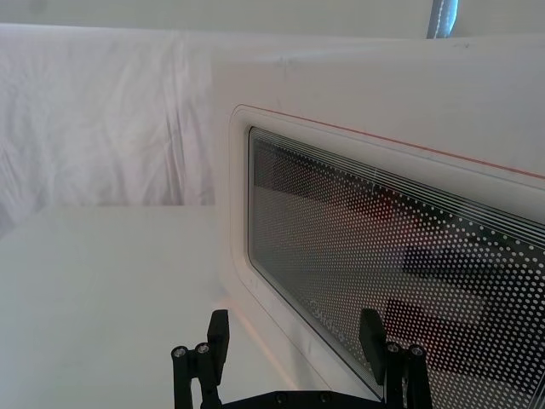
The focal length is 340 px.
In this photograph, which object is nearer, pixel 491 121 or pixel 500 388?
pixel 491 121

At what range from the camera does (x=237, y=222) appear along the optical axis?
1.025 ft

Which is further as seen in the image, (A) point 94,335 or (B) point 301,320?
(A) point 94,335

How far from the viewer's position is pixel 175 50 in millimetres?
596

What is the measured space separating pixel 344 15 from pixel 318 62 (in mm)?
780

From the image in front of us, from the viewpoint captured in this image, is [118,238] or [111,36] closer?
[118,238]

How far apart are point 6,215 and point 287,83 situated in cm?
72.2

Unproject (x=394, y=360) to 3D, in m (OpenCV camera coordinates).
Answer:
(0.054, 0.070, 0.152)

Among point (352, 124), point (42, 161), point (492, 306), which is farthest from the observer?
point (42, 161)

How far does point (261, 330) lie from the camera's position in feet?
1.02

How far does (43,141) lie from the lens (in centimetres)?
62.9

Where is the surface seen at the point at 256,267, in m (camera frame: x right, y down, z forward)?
(-0.016, 0.056, 0.307)

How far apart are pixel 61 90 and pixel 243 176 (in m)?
0.51

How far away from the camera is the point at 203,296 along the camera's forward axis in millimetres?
380

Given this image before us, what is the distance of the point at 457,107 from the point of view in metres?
0.13

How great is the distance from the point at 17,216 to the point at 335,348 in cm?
72.3

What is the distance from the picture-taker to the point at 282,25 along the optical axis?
2.753 feet

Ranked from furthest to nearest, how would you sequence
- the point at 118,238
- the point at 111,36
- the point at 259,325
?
the point at 111,36 → the point at 118,238 → the point at 259,325

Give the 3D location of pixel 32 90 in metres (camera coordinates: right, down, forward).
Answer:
(-0.433, -0.206, 0.599)

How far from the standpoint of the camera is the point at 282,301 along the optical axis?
272mm

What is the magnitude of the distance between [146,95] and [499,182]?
618 mm

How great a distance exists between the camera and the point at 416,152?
0.487 ft

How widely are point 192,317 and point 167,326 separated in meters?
0.03
